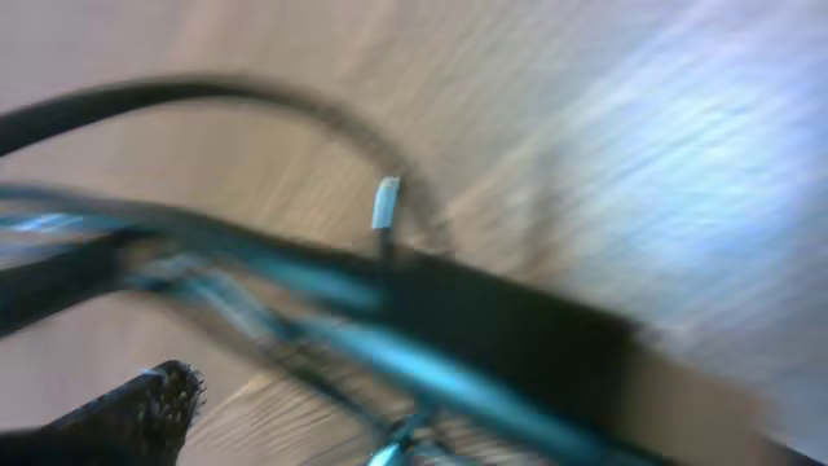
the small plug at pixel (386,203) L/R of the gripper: left
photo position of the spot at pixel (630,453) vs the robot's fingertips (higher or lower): lower
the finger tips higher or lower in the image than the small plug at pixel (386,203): lower
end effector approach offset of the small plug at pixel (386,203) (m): 0.140
